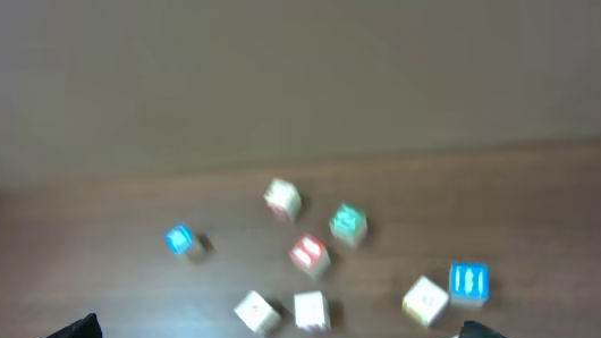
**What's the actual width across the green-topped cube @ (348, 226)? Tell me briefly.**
The true width of the green-topped cube @ (348, 226) is 0.041 m.

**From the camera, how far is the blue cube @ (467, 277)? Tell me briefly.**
Along the camera's viewing axis, the blue cube @ (467, 277) is 0.342 m out.

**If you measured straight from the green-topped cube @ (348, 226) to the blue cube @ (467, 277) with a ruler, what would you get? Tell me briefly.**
As the crow flies, the green-topped cube @ (348, 226) to the blue cube @ (467, 277) is 0.127 m.

